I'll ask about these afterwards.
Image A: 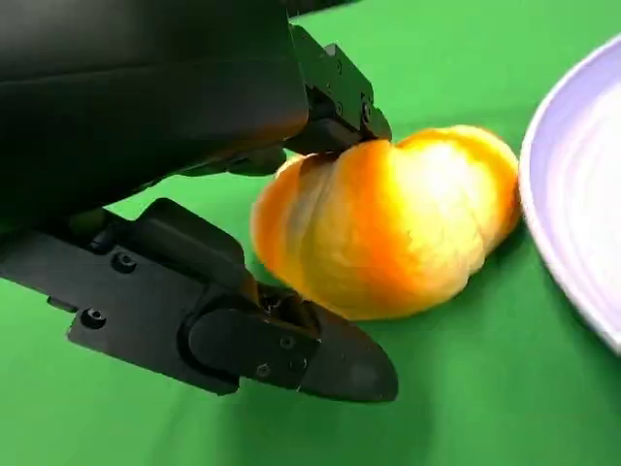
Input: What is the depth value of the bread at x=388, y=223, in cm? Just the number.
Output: 10.9
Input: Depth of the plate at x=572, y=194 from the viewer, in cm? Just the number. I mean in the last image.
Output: 13.0
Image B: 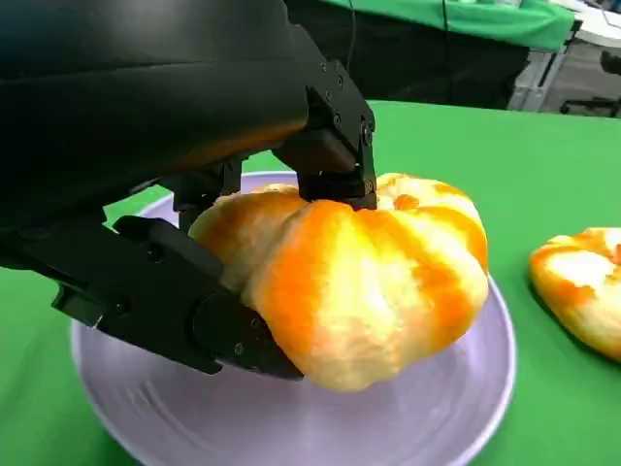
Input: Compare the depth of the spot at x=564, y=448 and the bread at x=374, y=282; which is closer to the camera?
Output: bread at x=374, y=282
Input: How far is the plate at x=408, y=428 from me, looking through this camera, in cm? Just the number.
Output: 15.0
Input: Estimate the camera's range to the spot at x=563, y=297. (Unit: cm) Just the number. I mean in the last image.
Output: 19.9
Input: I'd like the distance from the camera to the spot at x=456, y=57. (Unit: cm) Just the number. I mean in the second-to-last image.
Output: 23.7
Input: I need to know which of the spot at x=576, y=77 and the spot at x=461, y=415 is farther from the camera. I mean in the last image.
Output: spot at x=576, y=77
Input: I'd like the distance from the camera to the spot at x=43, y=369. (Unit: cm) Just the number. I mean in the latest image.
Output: 15.9
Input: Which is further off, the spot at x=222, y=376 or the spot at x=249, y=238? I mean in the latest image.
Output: spot at x=222, y=376
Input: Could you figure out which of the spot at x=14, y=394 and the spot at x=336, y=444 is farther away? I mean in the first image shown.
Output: spot at x=14, y=394
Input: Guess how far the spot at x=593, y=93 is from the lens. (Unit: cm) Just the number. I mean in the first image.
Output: 13.8
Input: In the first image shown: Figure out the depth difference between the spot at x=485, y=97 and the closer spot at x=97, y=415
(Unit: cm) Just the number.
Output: 3.5
